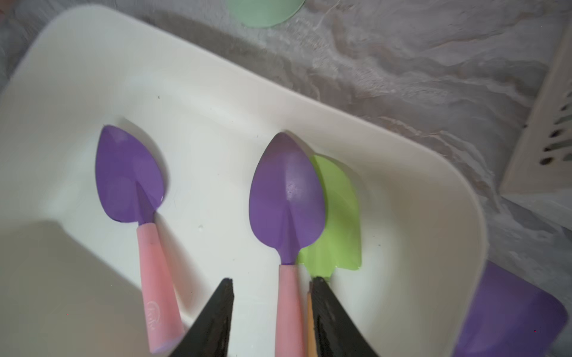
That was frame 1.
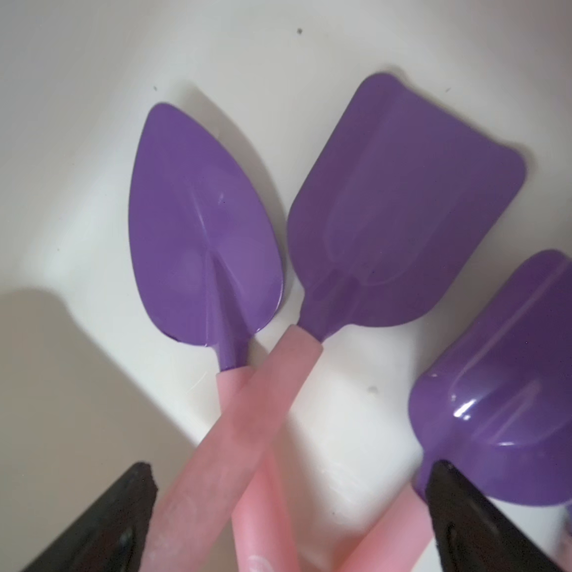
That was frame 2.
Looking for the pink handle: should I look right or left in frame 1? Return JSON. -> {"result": "left"}
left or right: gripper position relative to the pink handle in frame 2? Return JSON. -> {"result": "right"}
